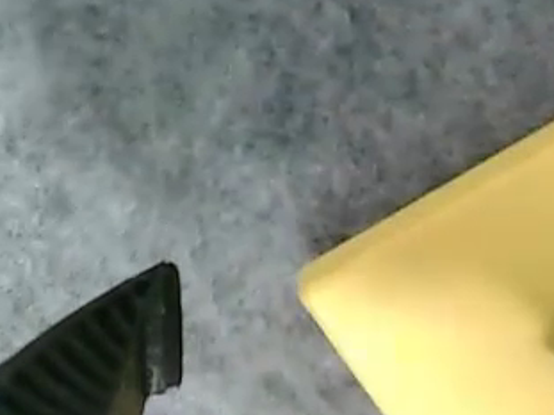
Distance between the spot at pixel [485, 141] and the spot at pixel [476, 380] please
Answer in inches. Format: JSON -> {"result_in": 1.4}
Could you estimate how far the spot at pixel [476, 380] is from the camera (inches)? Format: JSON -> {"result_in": 4.8}
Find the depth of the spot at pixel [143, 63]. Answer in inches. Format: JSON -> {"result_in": 5.0}
